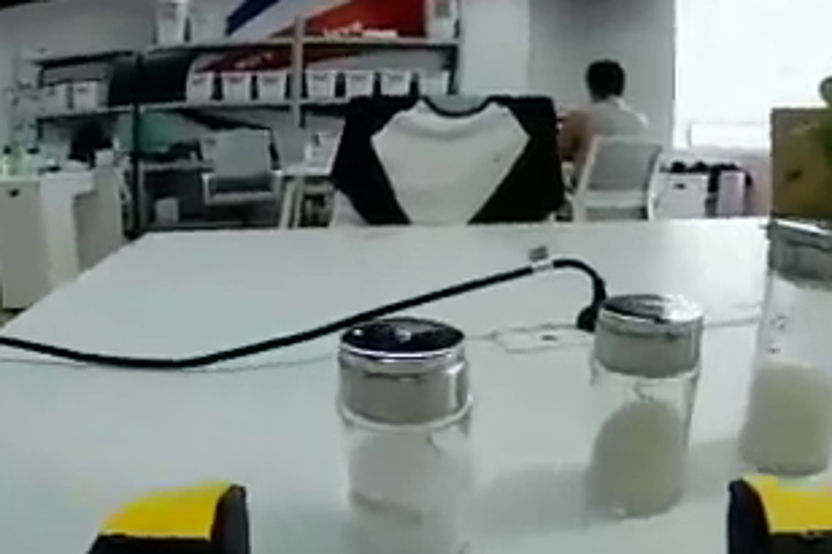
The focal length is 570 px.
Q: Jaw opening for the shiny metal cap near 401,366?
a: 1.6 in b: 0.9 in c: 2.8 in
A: a
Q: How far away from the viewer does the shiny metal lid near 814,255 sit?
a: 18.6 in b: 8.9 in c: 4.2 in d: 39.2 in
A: b
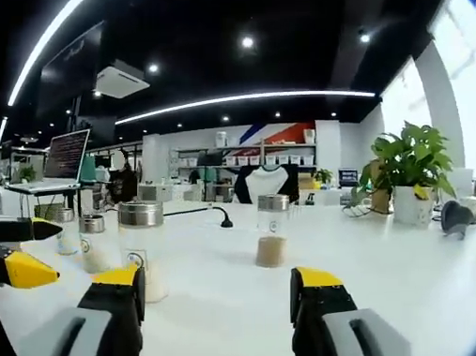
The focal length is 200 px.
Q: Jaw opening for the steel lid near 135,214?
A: 1.1 in.
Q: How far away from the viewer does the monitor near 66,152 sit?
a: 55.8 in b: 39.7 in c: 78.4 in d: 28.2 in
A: d
